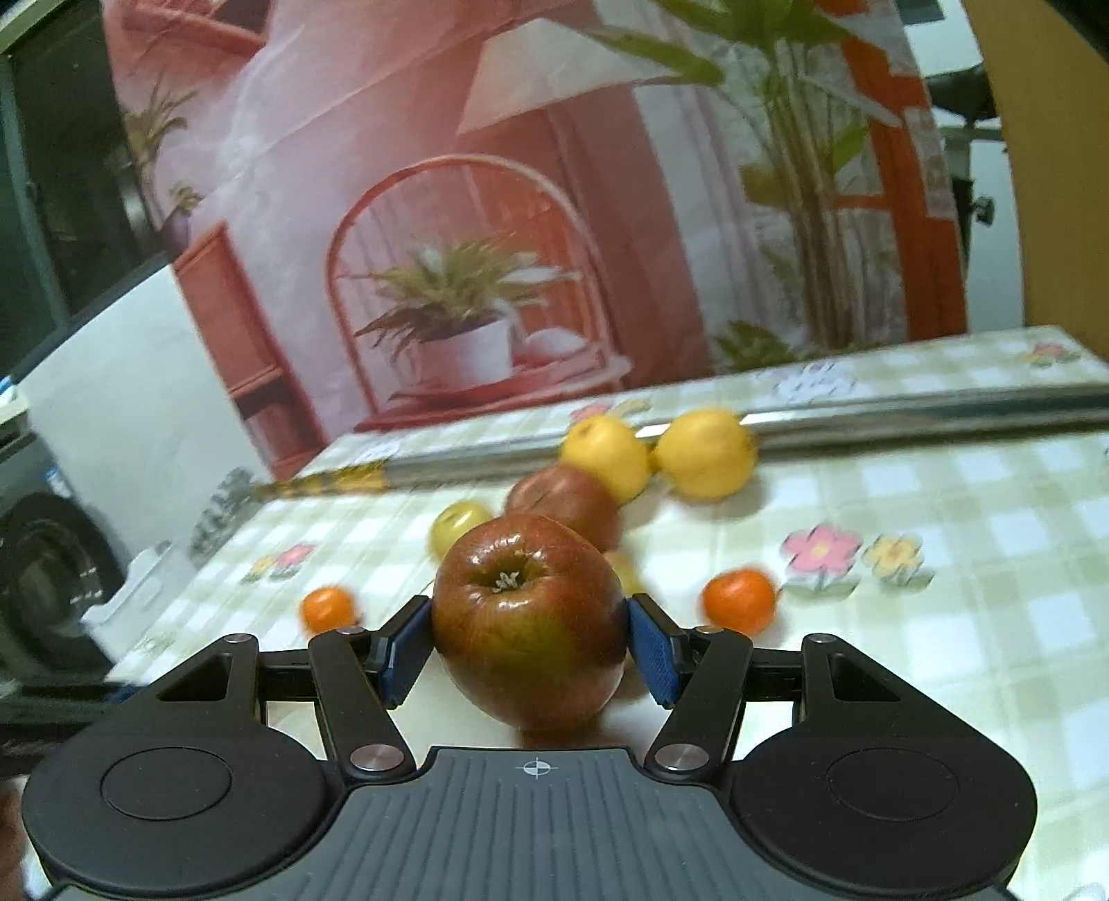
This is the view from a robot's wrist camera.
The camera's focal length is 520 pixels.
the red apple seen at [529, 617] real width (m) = 0.050
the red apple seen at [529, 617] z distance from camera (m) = 0.119
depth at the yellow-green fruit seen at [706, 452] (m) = 0.281
